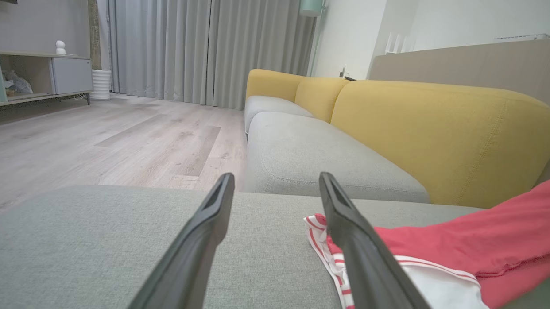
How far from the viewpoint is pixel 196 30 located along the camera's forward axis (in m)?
3.138

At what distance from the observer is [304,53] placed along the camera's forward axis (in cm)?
346.2

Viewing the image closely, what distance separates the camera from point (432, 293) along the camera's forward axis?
0.208 m

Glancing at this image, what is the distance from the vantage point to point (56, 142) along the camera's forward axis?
4.261ft

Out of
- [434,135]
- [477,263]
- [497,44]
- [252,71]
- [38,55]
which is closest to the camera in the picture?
[477,263]

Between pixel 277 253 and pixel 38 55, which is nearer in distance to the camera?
pixel 277 253

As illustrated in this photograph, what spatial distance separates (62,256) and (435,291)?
1.272 feet

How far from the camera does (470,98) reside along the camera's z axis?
2.211 feet

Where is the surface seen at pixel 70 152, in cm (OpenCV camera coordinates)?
(-118.8, -1.3, 121.1)

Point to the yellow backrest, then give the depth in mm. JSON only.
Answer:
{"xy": [434, 135], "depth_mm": 750}

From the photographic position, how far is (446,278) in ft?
0.726

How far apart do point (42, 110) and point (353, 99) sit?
8.702 ft

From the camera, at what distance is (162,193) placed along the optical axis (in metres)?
0.365

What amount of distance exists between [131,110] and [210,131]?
3.394ft

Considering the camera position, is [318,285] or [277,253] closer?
[318,285]

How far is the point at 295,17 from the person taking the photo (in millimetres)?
3274

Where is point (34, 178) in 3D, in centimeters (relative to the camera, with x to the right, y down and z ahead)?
(-109.6, 10.7, 92.3)

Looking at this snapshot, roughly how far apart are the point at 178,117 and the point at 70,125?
95.0 centimetres
